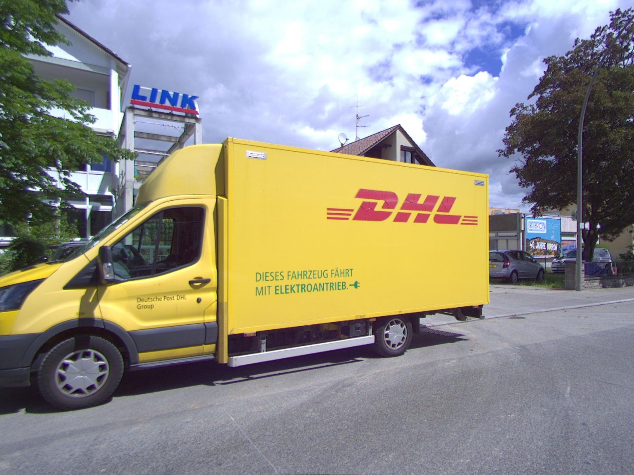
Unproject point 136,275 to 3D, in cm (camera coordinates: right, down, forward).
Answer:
(-186, 37, 405)

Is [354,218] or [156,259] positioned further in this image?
[354,218]

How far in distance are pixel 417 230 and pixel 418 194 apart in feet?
1.75

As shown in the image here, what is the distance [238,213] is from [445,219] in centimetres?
343

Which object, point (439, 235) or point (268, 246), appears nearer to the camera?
point (268, 246)

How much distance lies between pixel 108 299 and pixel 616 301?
514 inches

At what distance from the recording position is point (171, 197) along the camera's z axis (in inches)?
168

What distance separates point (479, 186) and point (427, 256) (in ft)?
5.43

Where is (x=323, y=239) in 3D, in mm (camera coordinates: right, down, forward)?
(84, 20, 5034)

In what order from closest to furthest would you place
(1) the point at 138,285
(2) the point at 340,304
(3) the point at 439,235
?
(1) the point at 138,285 → (2) the point at 340,304 → (3) the point at 439,235

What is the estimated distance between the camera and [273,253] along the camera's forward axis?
15.4 ft

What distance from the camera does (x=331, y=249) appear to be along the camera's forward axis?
5117mm

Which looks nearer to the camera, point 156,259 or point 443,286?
point 156,259

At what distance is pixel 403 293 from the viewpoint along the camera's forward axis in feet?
18.9

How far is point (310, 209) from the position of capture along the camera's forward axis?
4.97m

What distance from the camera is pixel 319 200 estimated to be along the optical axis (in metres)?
5.04

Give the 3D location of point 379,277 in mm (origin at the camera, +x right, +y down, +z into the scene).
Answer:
(884, 547, 5511)

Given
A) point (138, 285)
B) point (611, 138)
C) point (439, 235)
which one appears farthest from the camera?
point (611, 138)

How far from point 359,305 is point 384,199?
1490 millimetres

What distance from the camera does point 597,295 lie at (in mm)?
12504

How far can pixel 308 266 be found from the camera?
491 cm

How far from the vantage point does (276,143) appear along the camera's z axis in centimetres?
470

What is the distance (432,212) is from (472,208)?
96 cm
